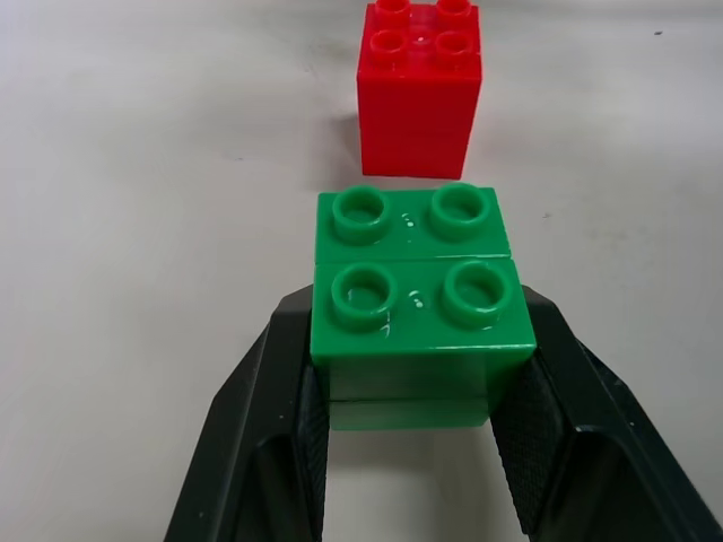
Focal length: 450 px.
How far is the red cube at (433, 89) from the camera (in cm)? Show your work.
Real span ≈ 3.1 cm
Edges: (357, 89), (479, 89)
Apparent span = 479 - 357 = 122 px
Depth = focal length × real span / apparent span = 450 × 3.1 / 122 = 11.4 cm
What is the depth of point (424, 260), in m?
0.075
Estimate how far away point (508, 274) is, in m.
0.073
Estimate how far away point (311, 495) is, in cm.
6.6
